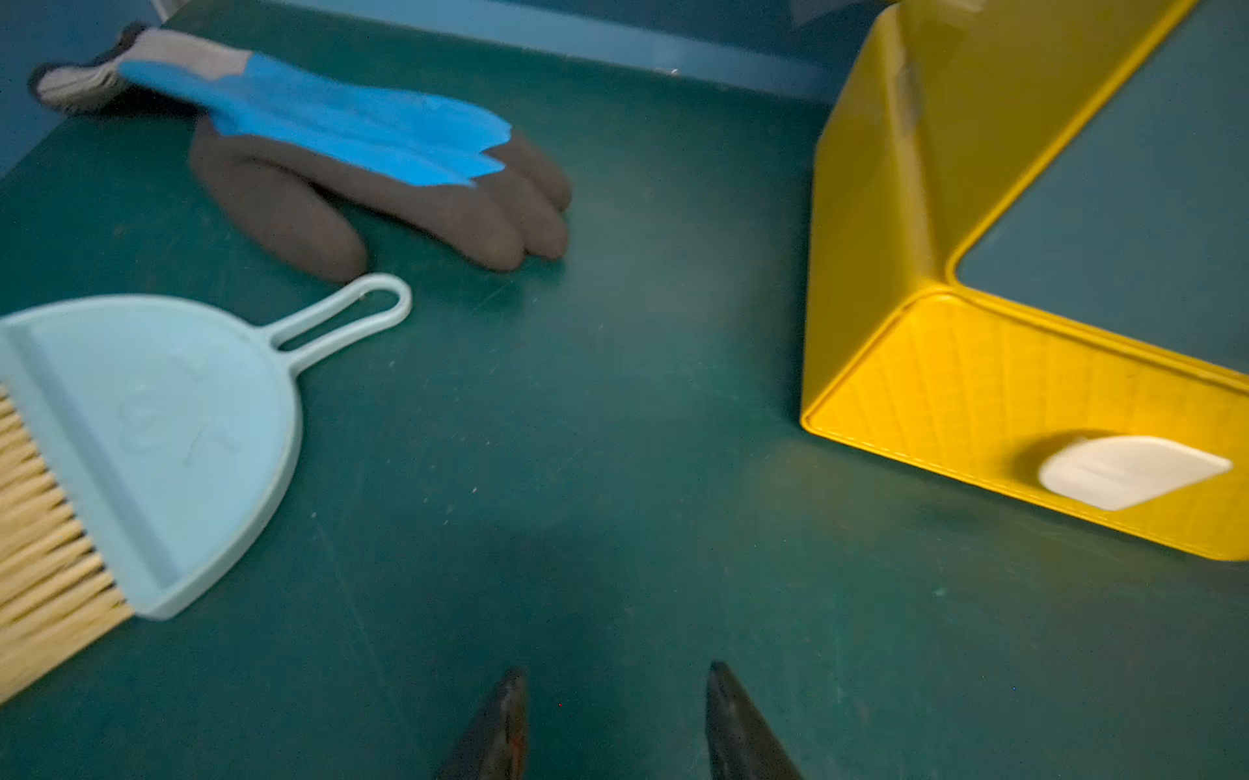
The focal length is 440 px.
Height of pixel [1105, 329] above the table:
3 inches
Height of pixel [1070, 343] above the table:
3 inches
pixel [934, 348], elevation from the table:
2 inches
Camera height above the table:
6 inches
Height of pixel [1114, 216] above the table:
4 inches
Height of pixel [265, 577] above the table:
0 inches
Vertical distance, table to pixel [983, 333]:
3 inches
